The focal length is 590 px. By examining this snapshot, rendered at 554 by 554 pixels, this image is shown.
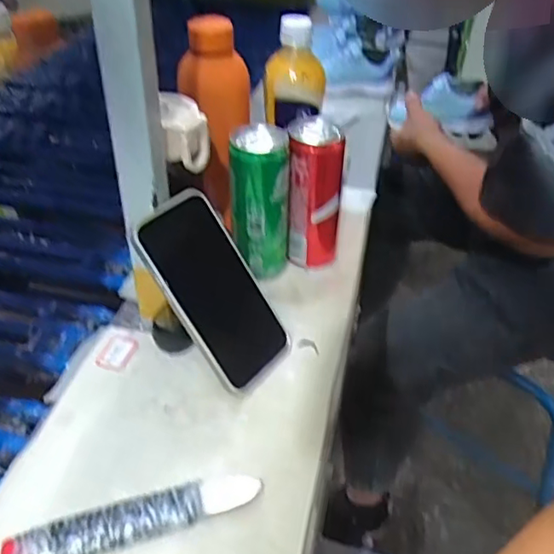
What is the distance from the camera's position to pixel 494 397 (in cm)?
142.7

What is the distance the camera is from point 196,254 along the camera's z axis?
1.593 ft

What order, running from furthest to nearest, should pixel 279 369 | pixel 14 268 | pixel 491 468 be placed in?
pixel 491 468 → pixel 14 268 → pixel 279 369

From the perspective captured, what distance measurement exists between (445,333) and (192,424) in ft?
1.448

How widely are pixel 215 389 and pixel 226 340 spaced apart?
0.138ft

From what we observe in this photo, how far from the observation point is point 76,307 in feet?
2.207

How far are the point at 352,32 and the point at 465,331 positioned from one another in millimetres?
603

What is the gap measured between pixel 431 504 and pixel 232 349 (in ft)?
2.909

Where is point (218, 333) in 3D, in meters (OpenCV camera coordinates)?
(-0.048, 0.047, 0.480)

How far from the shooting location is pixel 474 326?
0.791 m

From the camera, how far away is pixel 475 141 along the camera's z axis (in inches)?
37.46

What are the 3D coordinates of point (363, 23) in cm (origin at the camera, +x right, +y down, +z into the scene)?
(16.5, -48.3, 111.6)

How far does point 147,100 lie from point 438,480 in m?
1.060

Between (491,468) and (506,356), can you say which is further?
(491,468)

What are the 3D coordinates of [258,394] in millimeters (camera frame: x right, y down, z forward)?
(-15, 96, 480)

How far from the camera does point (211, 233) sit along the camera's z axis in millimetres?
497

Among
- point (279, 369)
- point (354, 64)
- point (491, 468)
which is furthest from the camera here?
point (491, 468)

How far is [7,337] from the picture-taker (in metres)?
0.624

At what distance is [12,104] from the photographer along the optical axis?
1107 mm

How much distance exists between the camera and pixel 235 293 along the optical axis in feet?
1.658

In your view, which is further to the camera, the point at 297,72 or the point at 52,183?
the point at 52,183

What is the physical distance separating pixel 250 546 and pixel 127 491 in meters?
0.098

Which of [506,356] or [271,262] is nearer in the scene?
[271,262]
